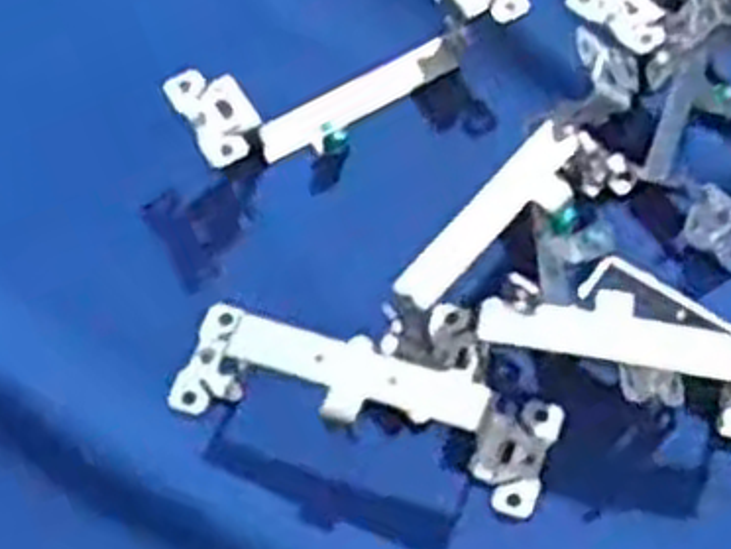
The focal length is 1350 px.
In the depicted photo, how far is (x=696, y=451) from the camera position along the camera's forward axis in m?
0.363

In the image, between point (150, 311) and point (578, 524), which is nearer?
point (578, 524)

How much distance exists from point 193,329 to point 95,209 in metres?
0.049

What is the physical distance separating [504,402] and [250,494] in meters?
0.074

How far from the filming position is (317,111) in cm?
42.2

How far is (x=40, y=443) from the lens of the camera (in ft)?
1.253

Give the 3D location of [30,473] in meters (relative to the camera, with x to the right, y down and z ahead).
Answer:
(-0.089, 0.053, 0.378)

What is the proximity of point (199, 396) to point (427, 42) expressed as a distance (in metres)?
0.134

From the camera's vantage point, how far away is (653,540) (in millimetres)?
354

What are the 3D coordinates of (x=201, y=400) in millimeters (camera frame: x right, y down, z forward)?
(-45, 35, 385)

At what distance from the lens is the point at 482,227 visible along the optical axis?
37.2cm

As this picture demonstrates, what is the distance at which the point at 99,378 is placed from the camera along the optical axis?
390mm

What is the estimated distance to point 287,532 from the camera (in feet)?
1.197

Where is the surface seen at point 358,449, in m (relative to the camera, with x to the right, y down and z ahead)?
(-0.001, 0.048, 0.374)

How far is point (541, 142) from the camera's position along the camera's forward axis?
1.249 feet

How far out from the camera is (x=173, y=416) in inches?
15.11

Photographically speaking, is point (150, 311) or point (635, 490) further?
point (150, 311)

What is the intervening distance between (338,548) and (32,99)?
170mm

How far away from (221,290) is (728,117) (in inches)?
6.39

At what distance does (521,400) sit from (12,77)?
0.186 meters
